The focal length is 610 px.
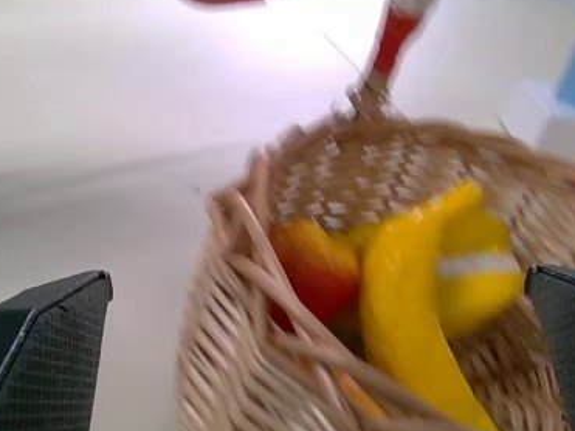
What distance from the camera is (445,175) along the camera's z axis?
0.299 meters

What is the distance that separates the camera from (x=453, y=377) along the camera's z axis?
8.90 inches

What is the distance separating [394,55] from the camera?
0.861 feet

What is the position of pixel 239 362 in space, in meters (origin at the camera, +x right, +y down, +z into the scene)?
(-0.014, 0.044, 0.179)

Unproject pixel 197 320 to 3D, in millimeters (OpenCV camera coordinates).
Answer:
(-31, 36, 206)

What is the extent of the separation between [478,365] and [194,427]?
0.498ft

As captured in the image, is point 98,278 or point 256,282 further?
point 256,282

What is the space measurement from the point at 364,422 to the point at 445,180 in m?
0.175

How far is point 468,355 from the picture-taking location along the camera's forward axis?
29.8cm

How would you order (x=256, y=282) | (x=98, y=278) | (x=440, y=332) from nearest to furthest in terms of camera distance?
(x=98, y=278) → (x=256, y=282) → (x=440, y=332)

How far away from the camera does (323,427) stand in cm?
15.9

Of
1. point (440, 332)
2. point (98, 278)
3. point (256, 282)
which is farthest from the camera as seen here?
point (440, 332)

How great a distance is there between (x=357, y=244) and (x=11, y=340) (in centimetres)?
21.2

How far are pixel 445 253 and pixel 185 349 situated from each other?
0.411ft

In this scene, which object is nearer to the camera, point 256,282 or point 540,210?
point 256,282

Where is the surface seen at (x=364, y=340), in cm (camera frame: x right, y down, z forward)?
(3.1, 5.1, 24.7)

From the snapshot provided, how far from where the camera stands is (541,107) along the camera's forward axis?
0.501 metres

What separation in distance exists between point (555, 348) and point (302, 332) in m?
0.075

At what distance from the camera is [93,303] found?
92 millimetres

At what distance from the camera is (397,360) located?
0.230 metres

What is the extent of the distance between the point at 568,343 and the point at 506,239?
7.93 inches

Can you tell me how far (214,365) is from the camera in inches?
7.68
